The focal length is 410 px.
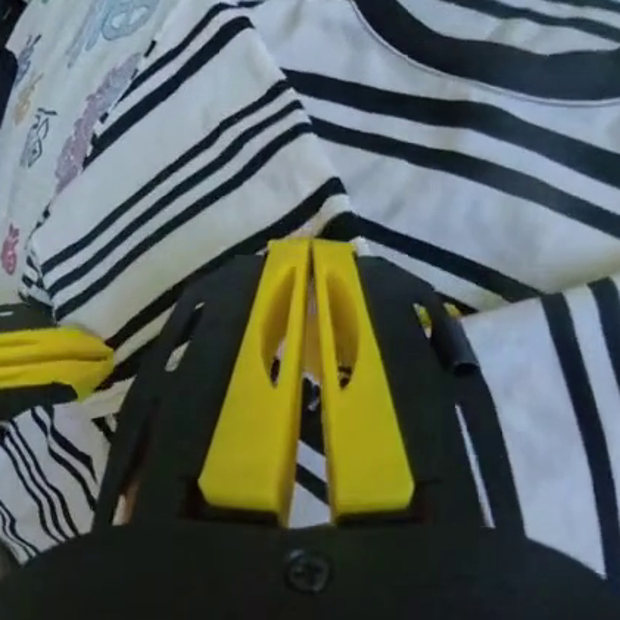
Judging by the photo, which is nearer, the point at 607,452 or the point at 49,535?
the point at 607,452

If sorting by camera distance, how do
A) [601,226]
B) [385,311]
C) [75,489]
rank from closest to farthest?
[385,311]
[601,226]
[75,489]

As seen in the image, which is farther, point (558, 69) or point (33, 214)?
point (33, 214)

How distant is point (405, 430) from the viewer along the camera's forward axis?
2.78 inches

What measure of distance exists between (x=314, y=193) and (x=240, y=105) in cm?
6.9

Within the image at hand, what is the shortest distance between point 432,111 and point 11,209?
393mm

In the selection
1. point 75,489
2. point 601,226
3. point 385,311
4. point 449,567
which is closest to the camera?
point 449,567

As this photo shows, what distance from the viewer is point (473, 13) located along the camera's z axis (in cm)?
14.4

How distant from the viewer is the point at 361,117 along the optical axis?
16.9cm

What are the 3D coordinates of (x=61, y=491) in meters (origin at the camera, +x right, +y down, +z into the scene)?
(-0.179, 0.136, 0.256)

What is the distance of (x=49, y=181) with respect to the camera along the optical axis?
29.8cm

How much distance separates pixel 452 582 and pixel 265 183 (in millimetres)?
175

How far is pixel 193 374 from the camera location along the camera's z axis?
0.262ft

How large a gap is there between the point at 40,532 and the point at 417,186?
37.1 centimetres

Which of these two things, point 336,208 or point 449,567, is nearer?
point 449,567

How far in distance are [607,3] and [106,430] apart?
13.51 inches

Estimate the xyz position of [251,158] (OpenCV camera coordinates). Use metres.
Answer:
(-0.029, -0.074, 0.191)

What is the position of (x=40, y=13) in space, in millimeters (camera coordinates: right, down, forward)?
(-373, -387, 394)

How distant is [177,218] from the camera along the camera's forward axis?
0.690 ft

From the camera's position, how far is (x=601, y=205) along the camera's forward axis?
12.2 centimetres

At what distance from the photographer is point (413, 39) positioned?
0.512ft

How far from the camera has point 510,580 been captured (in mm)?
46

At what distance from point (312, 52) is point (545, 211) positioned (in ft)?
0.452
